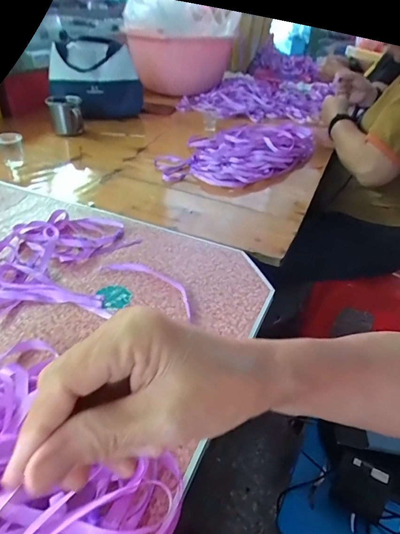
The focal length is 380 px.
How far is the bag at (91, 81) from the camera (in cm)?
105.7
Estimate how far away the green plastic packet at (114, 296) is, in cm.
47.9
